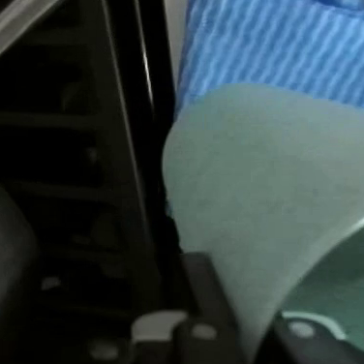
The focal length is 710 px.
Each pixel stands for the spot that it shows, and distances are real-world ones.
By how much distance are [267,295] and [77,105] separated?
0.971ft

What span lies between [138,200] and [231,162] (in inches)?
9.91

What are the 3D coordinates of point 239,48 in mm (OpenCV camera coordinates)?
(28, -67, 373)

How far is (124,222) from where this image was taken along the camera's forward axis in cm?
44.6

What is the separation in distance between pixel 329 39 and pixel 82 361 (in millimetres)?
274

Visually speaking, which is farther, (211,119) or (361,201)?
(211,119)

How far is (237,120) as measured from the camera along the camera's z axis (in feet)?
0.654

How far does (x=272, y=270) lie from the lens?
0.137 metres

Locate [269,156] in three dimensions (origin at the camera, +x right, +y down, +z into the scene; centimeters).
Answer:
(2.0, -0.6, 17.0)

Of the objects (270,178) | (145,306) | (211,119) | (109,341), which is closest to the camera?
(109,341)

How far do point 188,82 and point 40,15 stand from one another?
8.9cm

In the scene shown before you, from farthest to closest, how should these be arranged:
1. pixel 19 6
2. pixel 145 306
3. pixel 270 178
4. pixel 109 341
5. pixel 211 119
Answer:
1. pixel 145 306
2. pixel 19 6
3. pixel 211 119
4. pixel 270 178
5. pixel 109 341

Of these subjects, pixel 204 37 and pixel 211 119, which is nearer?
pixel 211 119

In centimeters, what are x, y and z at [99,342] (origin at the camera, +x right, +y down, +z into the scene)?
(-1.4, 2.7, 11.9)

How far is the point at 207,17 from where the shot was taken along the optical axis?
36.4 centimetres

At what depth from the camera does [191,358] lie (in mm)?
117

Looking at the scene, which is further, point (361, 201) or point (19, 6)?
point (19, 6)

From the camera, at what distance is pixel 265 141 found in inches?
7.05

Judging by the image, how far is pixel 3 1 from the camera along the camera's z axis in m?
0.399

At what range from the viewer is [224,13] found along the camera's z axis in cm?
36.1

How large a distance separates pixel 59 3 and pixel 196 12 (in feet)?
0.225

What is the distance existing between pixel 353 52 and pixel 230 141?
7.38 inches

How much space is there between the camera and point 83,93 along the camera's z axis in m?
0.404
